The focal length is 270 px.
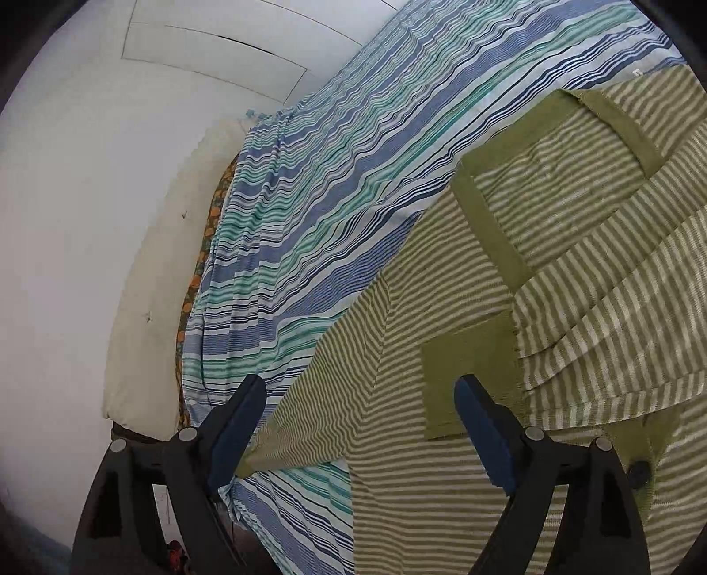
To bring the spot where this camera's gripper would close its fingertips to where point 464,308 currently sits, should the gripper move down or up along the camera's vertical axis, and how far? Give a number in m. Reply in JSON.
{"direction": "up", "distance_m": 0.032}

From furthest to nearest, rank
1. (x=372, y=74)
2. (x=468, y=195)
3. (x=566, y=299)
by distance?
1. (x=372, y=74)
2. (x=468, y=195)
3. (x=566, y=299)

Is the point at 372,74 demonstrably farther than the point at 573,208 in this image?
Yes

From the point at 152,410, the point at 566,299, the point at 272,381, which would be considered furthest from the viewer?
the point at 152,410

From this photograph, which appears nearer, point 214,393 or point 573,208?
point 573,208

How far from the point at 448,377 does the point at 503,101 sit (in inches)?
10.12

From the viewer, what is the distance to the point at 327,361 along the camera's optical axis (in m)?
0.320

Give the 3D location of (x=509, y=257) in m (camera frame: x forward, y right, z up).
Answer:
(0.161, 0.103, 0.030)

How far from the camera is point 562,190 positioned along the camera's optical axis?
0.426 ft

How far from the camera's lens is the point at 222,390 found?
1.888 feet

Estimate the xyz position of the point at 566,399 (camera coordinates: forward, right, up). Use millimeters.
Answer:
(105, 111, -52)

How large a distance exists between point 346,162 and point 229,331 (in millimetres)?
470

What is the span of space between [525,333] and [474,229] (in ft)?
0.296

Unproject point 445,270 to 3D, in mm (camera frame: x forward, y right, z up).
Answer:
(208, 71, 25)

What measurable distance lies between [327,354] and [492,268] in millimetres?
218

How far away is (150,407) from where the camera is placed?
694 millimetres

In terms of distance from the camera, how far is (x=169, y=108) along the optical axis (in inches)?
45.39

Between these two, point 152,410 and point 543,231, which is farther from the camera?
point 152,410

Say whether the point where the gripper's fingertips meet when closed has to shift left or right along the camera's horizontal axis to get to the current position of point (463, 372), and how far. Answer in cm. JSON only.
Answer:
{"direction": "right", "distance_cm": 7.2}

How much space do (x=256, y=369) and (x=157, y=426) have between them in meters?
0.603

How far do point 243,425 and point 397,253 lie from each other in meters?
0.222

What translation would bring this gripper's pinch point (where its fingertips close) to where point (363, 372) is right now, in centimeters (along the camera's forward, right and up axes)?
(13.3, 0.6, -3.3)

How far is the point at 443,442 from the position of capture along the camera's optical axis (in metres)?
0.162

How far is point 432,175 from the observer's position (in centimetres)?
24.9

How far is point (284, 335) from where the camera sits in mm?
454

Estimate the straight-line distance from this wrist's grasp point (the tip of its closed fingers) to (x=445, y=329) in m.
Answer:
0.094

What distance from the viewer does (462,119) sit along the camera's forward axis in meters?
0.227
